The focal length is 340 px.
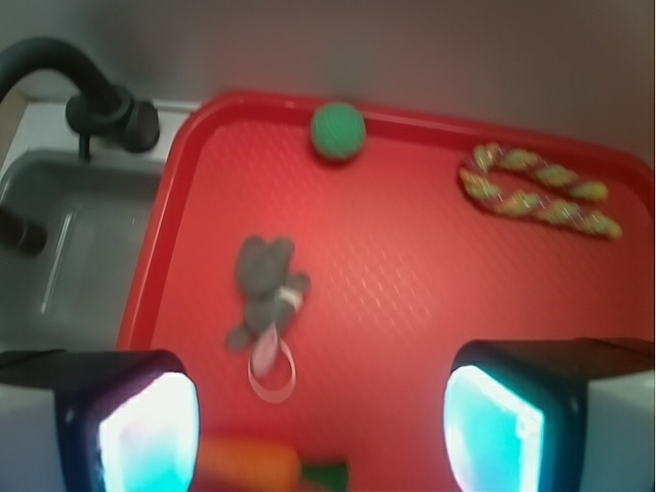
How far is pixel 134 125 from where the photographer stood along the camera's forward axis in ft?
0.824

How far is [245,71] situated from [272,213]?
0.108 meters

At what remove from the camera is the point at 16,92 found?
0.295 m

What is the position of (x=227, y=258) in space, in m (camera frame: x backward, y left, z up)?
(-0.246, 0.062, -0.006)

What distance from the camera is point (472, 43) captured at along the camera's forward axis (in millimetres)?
199

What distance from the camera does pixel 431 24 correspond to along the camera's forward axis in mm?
192

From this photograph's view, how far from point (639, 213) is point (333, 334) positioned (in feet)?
0.869

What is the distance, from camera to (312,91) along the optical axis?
0.254m

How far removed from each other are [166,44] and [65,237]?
0.689ft

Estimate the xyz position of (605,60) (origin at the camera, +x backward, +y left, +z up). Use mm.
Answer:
(-186, -183, 119)

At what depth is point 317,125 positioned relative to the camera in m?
0.241

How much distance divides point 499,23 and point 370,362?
0.224 metres

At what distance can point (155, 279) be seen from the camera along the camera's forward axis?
235 mm

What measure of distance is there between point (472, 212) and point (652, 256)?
155mm

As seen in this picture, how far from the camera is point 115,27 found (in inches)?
8.75

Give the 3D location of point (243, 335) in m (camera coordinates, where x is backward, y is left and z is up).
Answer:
(-0.225, 0.046, -0.057)

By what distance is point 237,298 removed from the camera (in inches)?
9.42

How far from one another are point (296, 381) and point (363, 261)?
0.310 feet
